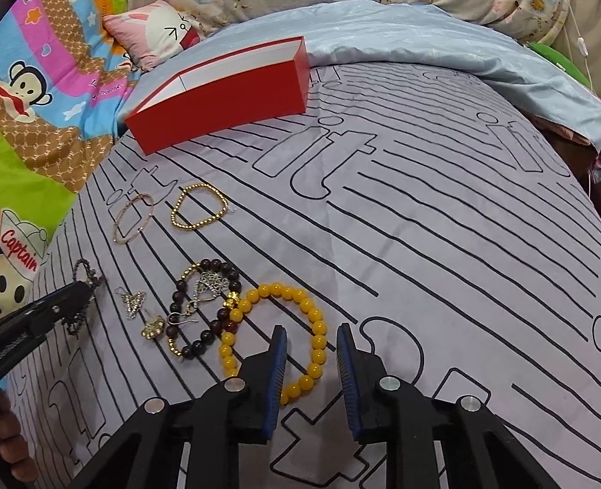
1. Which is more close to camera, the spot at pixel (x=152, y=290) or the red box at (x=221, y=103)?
The spot at pixel (x=152, y=290)
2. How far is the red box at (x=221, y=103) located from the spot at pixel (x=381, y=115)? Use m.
Approx. 0.174 meters
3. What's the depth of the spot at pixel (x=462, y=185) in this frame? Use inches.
Approx. 6.7 inches
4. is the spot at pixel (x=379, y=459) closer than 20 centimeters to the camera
Yes
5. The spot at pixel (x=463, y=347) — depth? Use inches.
Approx. 4.4 inches
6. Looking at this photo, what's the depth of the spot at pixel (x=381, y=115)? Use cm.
Approx. 24.4 centimeters
